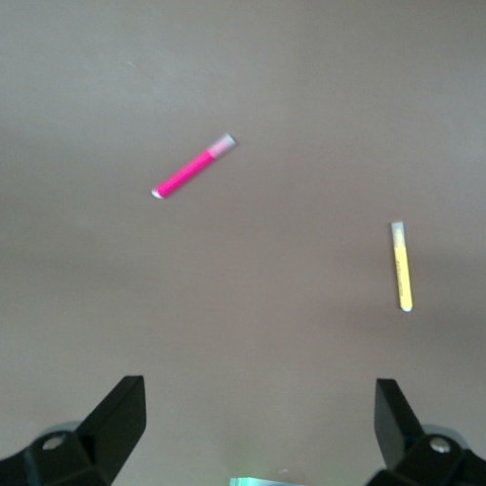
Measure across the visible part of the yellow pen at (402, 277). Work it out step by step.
Physical size ≈ 13.4 cm
Edge pixels: (396, 222), (407, 311)
Size in pixels = √((407 - 396)² + (311 - 222)²) = 90 px
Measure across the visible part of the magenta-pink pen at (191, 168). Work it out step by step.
Physical size ≈ 13.3 cm
Edge pixels: (155, 196), (232, 138)
Size in pixels = √((232 - 155)² + (196 - 138)²) = 96 px
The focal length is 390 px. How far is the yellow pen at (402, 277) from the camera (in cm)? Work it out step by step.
Distance = focal length × physical size / size in pixels = 390 × 13.4 / 90 = 58.1 cm
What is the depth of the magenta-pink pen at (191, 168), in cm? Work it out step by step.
Distance = focal length × physical size / size in pixels = 390 × 13.3 / 96 = 54.0 cm
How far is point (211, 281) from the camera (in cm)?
57.8
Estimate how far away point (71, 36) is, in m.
0.503
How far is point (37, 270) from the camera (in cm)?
57.9
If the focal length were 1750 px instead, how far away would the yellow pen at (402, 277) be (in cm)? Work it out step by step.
Distance = focal length × physical size / size in pixels = 1750 × 13.4 / 90 = 260.6 cm
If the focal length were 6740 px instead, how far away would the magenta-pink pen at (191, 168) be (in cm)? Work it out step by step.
Distance = focal length × physical size / size in pixels = 6740 × 13.3 / 96 = 933.8 cm
